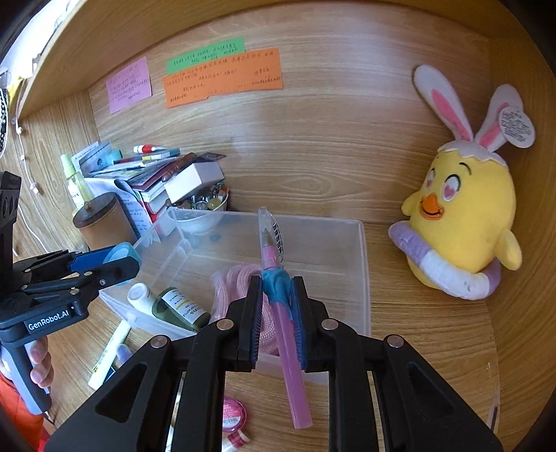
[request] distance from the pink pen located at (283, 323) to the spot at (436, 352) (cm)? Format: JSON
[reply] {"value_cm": 19.7}
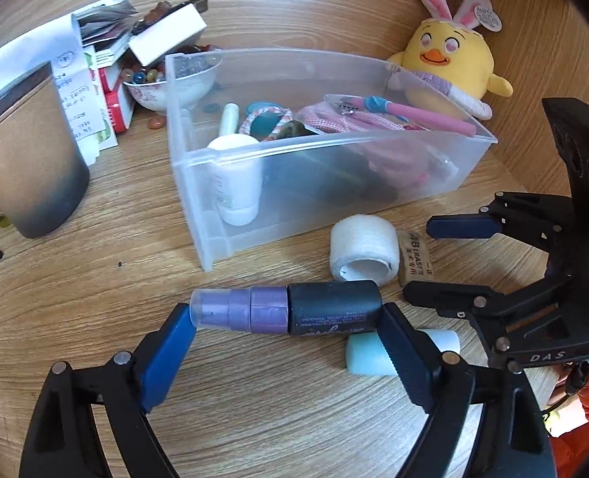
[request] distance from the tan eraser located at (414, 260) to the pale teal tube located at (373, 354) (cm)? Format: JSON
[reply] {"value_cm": 6.9}
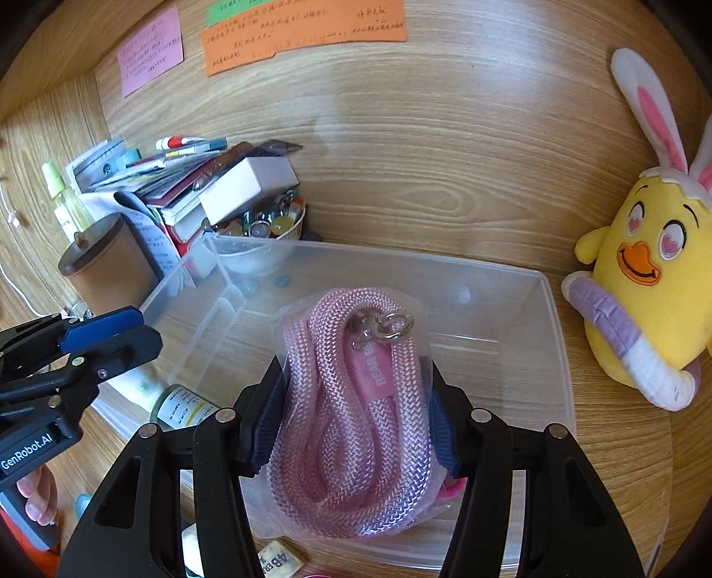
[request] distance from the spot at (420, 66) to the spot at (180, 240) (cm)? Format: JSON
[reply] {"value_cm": 27.2}
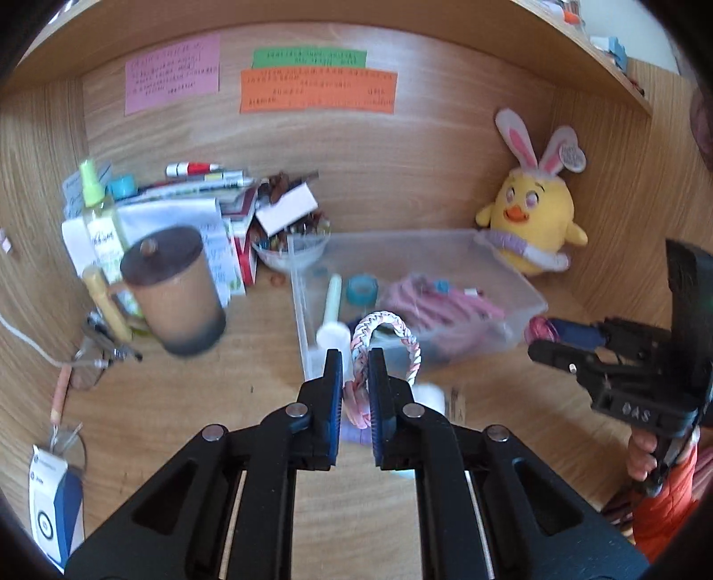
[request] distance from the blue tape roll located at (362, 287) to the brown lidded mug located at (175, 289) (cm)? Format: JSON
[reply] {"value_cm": 20.6}
